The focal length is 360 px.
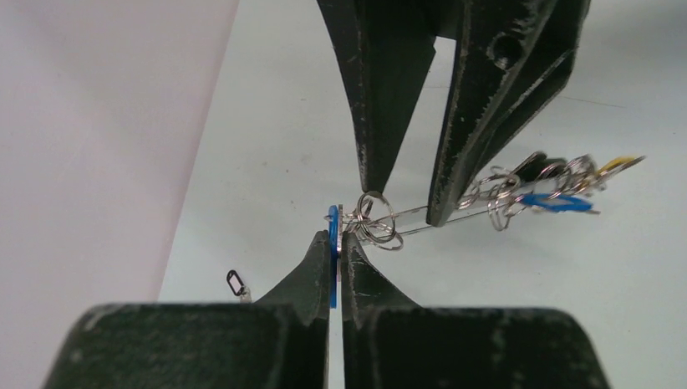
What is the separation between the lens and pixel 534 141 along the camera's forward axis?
0.329 metres

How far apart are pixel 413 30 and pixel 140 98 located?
0.571 metres

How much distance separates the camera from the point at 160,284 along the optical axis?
0.696 m

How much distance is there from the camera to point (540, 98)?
0.460 feet

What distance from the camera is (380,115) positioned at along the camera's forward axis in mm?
142

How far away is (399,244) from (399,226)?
0.067ft

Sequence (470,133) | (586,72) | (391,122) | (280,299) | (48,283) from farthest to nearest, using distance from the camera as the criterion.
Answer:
(48,283) → (586,72) → (391,122) → (470,133) → (280,299)

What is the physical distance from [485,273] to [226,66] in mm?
549

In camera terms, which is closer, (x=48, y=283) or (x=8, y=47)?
(x=8, y=47)

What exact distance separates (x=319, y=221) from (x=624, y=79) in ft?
1.126

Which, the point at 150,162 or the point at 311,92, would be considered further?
the point at 150,162

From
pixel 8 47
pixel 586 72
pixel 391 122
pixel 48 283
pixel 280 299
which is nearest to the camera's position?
pixel 280 299

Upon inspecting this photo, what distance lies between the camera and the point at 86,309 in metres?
0.609

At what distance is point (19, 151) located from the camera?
0.485 metres

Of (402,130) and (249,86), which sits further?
(249,86)

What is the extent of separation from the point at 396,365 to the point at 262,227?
1.714 feet

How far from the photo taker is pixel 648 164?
27.9cm

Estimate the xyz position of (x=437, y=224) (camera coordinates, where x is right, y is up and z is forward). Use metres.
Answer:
(0.039, -0.012, 0.149)

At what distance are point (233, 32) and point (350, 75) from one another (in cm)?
60.2

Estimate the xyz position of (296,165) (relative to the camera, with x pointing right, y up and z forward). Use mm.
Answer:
(-67, 42, 510)

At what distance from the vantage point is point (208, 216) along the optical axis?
62.3 centimetres

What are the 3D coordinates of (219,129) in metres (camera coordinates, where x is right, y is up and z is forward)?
(-0.219, 0.115, 0.634)

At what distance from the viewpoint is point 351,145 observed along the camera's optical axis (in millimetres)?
456
